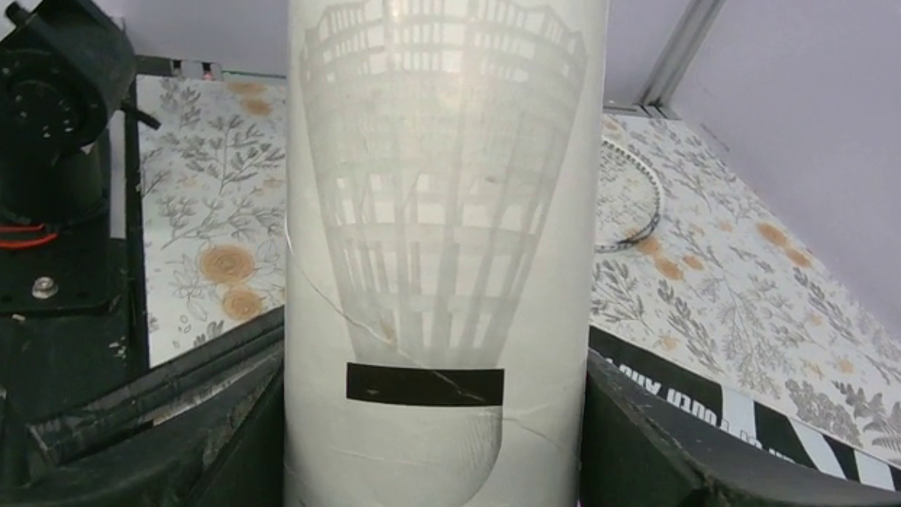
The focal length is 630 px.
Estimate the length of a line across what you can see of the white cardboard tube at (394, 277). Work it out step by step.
Physical size ~ 5.3 cm
Endpoints: (288, 276), (590, 279)
Apparent size = sqrt((590 - 288)**2 + (279 - 276)**2) = 302 px
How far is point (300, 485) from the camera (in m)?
0.109
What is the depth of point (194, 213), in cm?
48.3
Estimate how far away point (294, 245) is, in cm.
10.9
